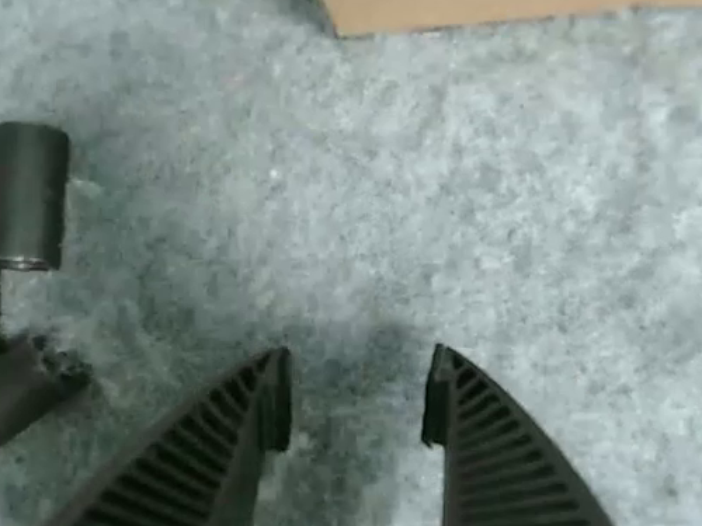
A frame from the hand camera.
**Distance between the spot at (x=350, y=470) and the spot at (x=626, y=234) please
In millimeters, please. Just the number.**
74

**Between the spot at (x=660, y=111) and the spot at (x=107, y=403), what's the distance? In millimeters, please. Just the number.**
135

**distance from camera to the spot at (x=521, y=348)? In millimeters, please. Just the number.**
129

